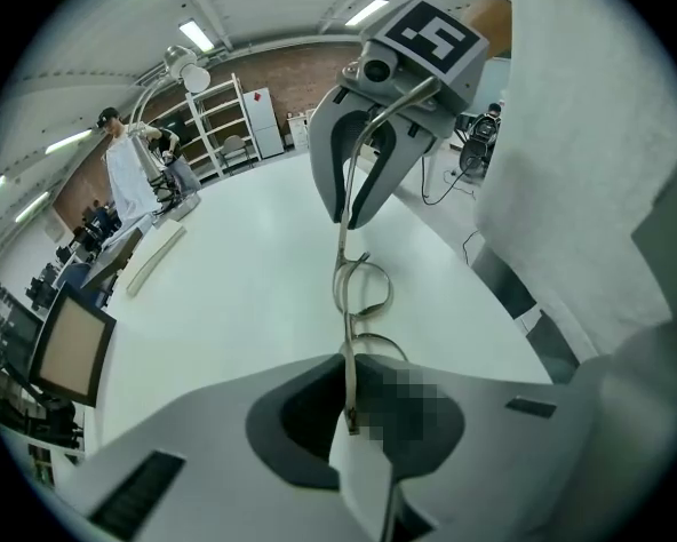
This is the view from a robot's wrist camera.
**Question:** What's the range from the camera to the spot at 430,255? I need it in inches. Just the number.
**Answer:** 6.6

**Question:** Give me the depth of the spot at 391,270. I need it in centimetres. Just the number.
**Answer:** 16.4

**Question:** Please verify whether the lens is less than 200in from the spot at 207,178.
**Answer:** Yes.

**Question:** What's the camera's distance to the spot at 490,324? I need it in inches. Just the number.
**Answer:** 4.5

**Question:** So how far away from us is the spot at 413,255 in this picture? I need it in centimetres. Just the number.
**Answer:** 17.2

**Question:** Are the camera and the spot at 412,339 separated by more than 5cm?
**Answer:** Yes.

